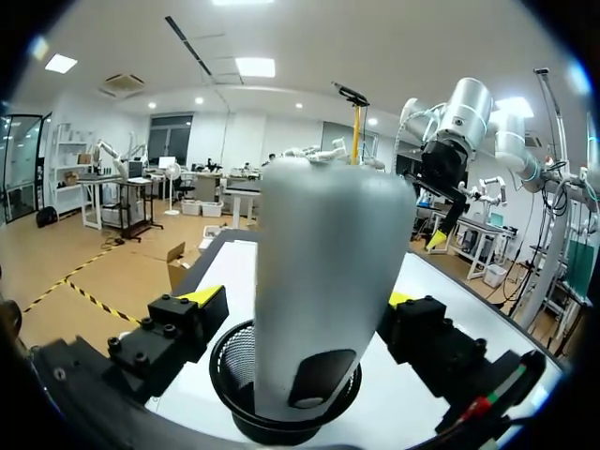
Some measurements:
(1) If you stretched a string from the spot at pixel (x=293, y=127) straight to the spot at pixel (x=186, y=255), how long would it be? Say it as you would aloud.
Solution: four hundred thirty-five centimetres
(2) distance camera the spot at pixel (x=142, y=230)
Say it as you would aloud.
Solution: two hundred fourteen centimetres
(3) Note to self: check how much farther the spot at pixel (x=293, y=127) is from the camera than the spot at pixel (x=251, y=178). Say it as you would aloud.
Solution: ninety-seven centimetres
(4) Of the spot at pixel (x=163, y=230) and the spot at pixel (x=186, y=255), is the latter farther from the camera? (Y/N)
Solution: N
